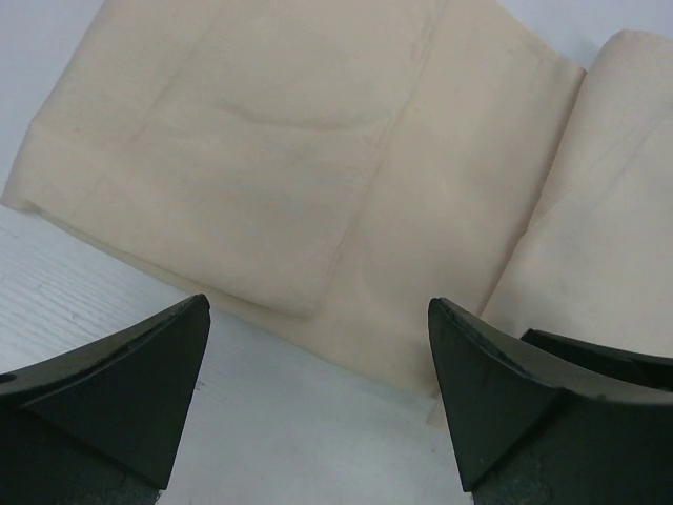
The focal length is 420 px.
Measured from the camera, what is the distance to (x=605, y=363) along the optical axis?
0.22 meters

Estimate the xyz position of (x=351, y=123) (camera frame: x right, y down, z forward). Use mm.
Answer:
(12, -94, 290)

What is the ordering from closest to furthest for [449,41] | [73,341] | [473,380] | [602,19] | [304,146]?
[473,380] < [73,341] < [304,146] < [449,41] < [602,19]

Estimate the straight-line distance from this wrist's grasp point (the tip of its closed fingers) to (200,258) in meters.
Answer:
0.14

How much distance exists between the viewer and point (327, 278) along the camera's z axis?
29.1 centimetres

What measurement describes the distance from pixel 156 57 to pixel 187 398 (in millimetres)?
212

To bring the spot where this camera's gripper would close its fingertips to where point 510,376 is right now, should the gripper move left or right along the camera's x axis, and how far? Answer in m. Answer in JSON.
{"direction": "right", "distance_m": 0.040}

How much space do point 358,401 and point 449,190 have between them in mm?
174

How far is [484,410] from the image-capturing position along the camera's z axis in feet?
0.31

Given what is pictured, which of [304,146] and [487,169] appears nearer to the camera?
[304,146]

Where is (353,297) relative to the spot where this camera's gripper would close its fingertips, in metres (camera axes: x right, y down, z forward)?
(0.019, 0.012, 0.149)

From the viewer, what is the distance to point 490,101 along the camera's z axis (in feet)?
1.08

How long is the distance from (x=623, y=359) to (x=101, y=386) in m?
0.24

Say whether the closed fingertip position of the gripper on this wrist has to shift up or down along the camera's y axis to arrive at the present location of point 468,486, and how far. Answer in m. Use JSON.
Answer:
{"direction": "down", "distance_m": 0.043}

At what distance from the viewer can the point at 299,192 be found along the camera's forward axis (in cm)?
28.0

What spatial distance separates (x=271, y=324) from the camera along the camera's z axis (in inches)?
11.01

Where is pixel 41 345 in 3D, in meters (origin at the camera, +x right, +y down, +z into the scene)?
(-0.169, 0.051, 0.236)

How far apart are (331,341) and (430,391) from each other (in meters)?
0.10

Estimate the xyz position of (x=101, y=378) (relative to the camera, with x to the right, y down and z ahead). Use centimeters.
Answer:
(-4.6, 2.4, 8.1)

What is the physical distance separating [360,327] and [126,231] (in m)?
0.17

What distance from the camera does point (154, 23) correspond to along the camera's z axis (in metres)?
0.24

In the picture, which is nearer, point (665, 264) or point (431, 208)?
point (431, 208)

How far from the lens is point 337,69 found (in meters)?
0.28

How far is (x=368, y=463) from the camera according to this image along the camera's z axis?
12.27 inches

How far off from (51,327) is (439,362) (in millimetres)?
222

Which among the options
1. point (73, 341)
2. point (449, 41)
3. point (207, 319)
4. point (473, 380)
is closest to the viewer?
point (473, 380)
